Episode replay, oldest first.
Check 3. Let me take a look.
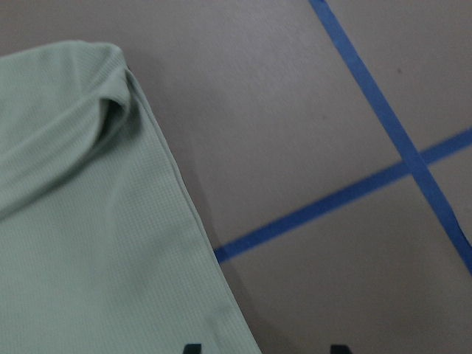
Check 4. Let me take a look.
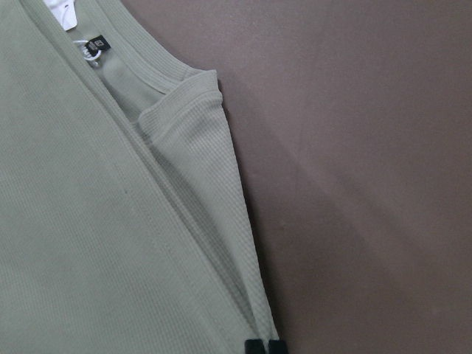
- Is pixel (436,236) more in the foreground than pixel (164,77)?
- yes
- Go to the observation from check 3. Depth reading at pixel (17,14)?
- 11.3 inches
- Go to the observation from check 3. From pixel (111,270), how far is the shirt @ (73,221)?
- 1.8 inches
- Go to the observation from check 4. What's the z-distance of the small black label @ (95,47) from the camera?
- 9.7 inches
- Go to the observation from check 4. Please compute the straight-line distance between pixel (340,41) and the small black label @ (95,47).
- 6.7 inches
